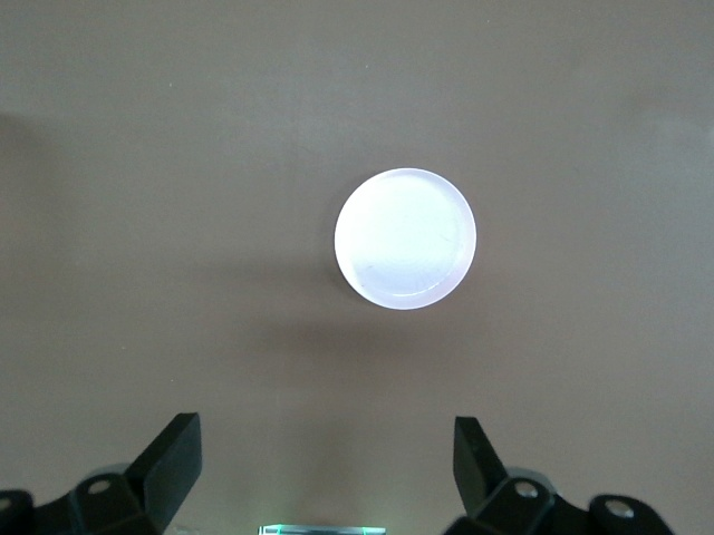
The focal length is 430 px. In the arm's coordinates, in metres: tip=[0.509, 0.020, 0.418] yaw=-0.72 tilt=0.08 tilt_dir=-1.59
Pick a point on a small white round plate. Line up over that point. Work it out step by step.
Small white round plate: pixel (405, 231)
Where the gripper would land: (332, 259)
Gap right in the picture ≈ 0.097 m
Gap up in the picture ≈ 0.037 m
Picture right, in the arm's axes = (cos(yaw), sin(yaw)) = (cos(-0.72), sin(-0.72)) = (0.752, -0.659)
Picture up, in the arm's axes = (-sin(yaw), cos(yaw)) = (0.659, 0.752)
Move = gap right * picture right + gap up * picture up = 0.097 * (0.752, -0.659) + 0.037 * (0.659, 0.752) = (0.097, -0.036) m
New position = tip + move = (0.509, 0.020) + (0.097, -0.036) = (0.606, -0.016) m
Distance to move = sqrt(0.097^2 + (-0.036)^2) = 0.103 m
Already lined up (within 0.02 m)? 0.103 >= 0.02, so no
